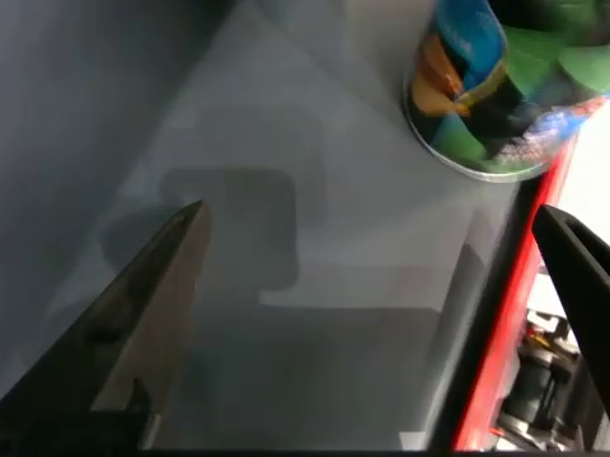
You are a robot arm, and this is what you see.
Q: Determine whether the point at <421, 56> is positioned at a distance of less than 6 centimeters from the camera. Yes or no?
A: no
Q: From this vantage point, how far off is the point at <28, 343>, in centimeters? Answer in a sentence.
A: The point at <28, 343> sits 13.6 centimeters from the camera.
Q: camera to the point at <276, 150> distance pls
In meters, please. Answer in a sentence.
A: Looking through the camera, the point at <276, 150> is about 0.149 meters away.
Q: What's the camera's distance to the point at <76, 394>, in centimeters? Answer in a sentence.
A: The point at <76, 394> has a depth from the camera of 6.9 centimeters.
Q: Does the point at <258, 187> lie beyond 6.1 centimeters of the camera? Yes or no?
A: yes
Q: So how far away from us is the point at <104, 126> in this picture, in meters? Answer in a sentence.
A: Measured from the camera, the point at <104, 126> is 0.155 meters away.
